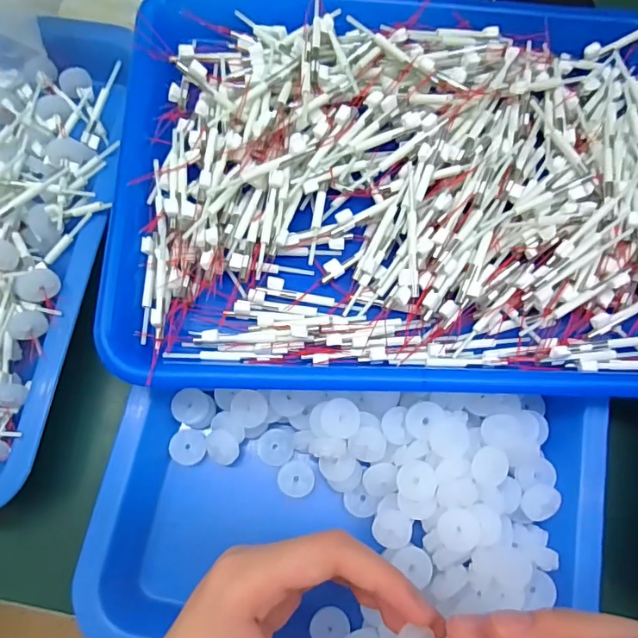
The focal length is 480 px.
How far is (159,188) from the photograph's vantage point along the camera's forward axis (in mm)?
280

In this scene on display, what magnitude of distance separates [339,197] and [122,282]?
13.0 cm

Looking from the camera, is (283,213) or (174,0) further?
(174,0)

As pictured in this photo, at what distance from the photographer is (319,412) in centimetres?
25.6

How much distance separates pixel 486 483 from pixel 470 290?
104mm

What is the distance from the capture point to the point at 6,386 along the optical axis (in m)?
0.271

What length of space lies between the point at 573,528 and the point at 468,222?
171mm

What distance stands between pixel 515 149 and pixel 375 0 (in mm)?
126

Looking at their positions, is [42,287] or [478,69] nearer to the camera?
[42,287]

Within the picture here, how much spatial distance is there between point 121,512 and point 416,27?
333 millimetres

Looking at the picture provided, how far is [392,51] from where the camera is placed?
0.299 metres

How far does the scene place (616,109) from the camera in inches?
11.90

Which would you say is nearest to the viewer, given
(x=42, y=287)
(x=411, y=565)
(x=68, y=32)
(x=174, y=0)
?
(x=411, y=565)

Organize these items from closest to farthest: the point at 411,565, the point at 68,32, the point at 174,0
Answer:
the point at 411,565
the point at 174,0
the point at 68,32

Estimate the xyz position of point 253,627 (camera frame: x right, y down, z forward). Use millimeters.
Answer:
(-24, 113, 164)

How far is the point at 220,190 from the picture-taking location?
0.272 meters

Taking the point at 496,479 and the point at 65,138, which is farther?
the point at 65,138

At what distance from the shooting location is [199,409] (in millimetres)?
280

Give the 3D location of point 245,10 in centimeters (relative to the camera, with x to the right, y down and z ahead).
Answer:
(-4.5, -18.5, 32.1)

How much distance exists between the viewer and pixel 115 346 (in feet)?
0.811

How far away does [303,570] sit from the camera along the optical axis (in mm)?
167

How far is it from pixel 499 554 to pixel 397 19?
12.49 inches

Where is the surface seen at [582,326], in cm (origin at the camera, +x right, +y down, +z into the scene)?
(14.1, 0.6, 26.1)
